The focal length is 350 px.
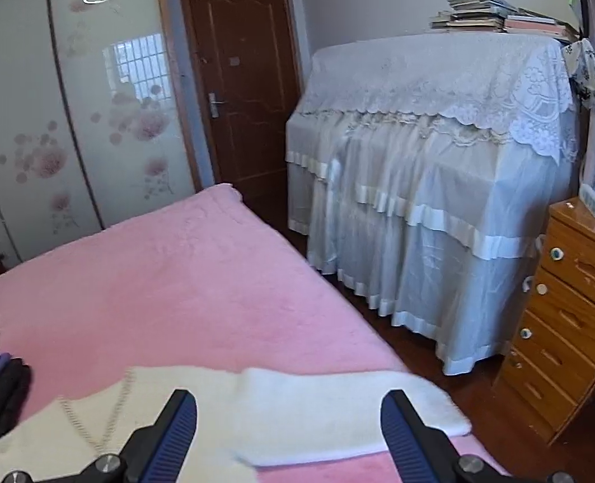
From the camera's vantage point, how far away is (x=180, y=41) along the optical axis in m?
2.32

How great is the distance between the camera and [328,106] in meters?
1.68

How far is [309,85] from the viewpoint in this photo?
75.85 inches

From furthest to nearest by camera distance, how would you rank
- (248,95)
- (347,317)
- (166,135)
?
(248,95), (166,135), (347,317)

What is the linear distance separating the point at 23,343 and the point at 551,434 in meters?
1.73

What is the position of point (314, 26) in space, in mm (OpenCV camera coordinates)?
(150, -1786, 2396)

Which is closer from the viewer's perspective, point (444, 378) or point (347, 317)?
point (347, 317)

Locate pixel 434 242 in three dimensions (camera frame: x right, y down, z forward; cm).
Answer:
(45.8, -1.1, 108.5)

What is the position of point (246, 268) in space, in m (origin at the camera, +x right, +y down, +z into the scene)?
(-0.141, 0.073, 0.933)

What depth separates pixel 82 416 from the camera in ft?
1.68

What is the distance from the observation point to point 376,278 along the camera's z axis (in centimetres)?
137.6

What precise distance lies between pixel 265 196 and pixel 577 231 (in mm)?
2743

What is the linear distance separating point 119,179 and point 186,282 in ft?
4.99

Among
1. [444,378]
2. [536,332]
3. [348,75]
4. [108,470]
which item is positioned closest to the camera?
[108,470]

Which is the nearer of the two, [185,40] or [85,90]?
[85,90]

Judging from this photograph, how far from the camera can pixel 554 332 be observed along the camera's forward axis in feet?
2.50

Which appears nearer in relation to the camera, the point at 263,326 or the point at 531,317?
the point at 263,326

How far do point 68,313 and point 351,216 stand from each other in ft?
3.83

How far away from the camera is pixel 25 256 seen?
1849mm

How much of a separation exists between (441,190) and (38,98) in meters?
2.29

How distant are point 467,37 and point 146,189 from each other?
2.03 meters

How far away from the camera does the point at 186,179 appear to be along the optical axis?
7.357 feet

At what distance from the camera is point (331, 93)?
1.69 m
